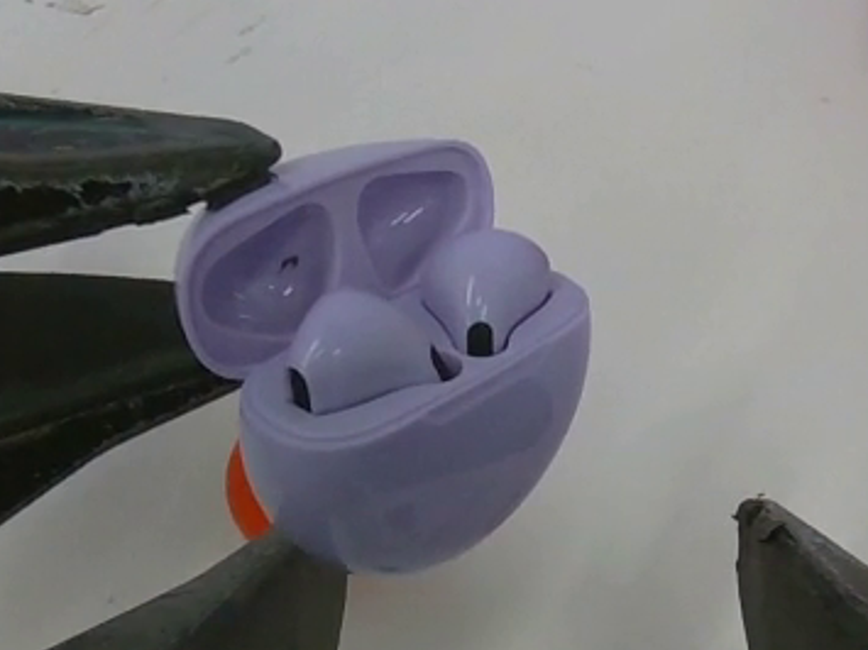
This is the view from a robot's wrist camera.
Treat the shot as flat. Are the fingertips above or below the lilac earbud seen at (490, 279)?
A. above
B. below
B. below
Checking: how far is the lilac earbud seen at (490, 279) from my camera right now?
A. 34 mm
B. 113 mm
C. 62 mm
B. 113 mm
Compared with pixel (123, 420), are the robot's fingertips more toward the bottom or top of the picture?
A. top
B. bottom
B. bottom
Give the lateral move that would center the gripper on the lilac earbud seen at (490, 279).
Left by 5 mm
